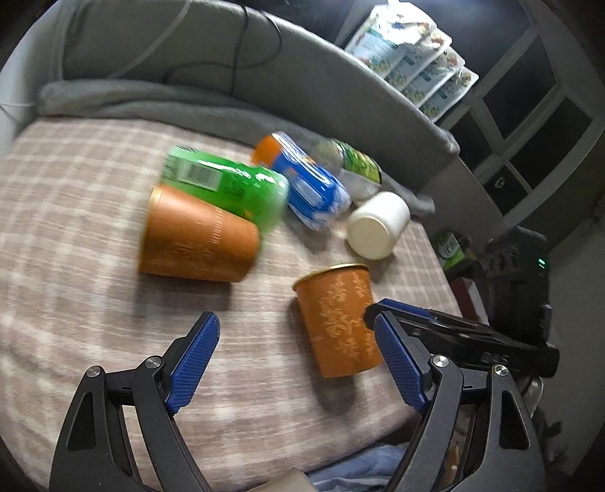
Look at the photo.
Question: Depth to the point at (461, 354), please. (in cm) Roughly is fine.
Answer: 10 cm

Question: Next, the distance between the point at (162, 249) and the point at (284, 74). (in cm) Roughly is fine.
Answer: 30 cm

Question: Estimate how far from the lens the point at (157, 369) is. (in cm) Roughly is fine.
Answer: 7 cm

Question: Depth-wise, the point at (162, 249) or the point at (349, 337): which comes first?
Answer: the point at (162, 249)

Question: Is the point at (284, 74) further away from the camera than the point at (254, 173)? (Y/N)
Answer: Y

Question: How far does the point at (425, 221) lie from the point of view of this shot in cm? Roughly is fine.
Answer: 63 cm

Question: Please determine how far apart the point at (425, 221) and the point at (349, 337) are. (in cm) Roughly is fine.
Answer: 61 cm

